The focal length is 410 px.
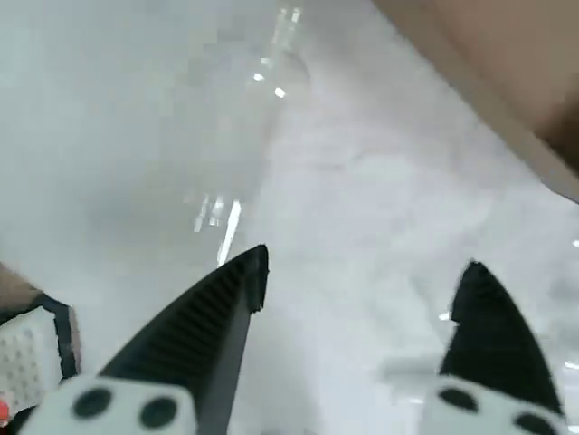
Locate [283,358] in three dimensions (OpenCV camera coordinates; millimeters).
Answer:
(-8, 83, 241)

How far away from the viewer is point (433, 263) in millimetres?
217

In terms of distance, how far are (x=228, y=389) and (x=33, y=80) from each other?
0.176 metres

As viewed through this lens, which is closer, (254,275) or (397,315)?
(254,275)

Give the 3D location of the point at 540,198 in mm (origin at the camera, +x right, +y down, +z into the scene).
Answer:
(121, -9, 204)

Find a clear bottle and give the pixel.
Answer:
(249,109)

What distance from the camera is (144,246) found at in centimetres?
21.9

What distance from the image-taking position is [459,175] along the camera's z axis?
0.201 m

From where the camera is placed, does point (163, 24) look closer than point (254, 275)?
No

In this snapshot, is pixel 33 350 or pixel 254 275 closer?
pixel 254 275

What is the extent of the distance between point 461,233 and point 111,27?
19.4 centimetres

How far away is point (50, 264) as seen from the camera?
0.740ft

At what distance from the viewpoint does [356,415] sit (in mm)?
254

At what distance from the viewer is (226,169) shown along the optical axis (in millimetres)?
203

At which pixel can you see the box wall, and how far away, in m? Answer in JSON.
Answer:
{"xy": [507, 73], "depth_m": 0.186}

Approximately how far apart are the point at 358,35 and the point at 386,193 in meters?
0.075

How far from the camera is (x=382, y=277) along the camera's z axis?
220 mm

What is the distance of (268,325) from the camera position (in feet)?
0.766

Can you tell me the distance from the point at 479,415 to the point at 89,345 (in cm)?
23.8
